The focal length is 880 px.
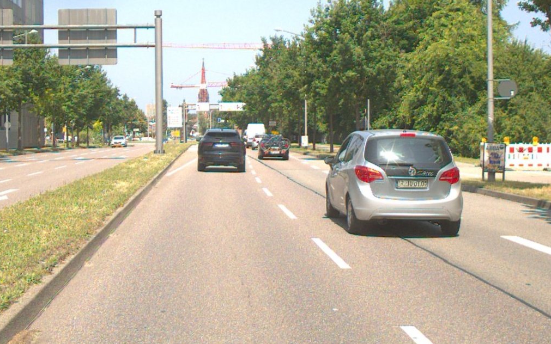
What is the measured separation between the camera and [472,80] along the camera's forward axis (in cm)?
6333

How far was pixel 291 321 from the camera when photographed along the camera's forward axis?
284 inches

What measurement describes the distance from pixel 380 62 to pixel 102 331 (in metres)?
43.1

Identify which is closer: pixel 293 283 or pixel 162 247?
pixel 293 283

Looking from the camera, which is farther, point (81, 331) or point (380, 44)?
point (380, 44)

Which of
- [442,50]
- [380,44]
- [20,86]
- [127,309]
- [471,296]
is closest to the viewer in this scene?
[127,309]

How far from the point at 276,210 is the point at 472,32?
49189 millimetres

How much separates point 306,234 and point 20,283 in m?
6.31

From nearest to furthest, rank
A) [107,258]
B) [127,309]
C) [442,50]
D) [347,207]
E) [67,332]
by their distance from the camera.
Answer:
[67,332] → [127,309] → [107,258] → [347,207] → [442,50]

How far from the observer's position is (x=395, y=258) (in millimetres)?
11002

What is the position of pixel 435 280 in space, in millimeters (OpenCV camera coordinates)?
(1672, 1084, 9420)

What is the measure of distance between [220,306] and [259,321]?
78 centimetres

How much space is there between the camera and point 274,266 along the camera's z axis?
10.1m

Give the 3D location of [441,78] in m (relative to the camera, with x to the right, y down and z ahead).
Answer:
(11.89, -6.45, 63.77)

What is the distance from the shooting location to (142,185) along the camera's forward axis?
2149 centimetres

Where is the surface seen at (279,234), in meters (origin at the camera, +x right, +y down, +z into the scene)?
(0.06, 0.90, 13.30)

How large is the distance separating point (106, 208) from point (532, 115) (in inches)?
1625

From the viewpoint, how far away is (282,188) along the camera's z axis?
24.8 m

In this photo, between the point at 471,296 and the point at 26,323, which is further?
the point at 471,296

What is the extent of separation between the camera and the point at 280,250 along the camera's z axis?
11483mm

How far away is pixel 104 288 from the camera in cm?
855

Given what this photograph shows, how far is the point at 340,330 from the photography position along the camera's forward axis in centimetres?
702

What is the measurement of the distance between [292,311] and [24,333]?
2305 millimetres
